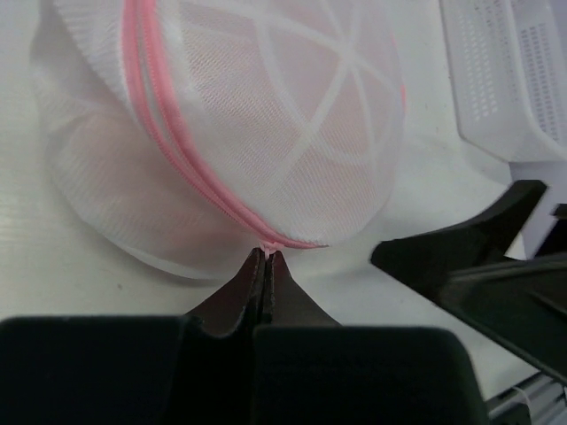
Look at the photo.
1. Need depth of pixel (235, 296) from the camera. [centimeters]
Approximately 9.2 cm.
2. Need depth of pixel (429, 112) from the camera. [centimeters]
Approximately 48.7 cm.
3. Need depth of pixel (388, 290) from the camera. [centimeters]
Approximately 35.8 cm.
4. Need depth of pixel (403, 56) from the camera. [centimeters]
Approximately 47.2 cm.
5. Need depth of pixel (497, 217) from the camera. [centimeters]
Approximately 21.5 cm.
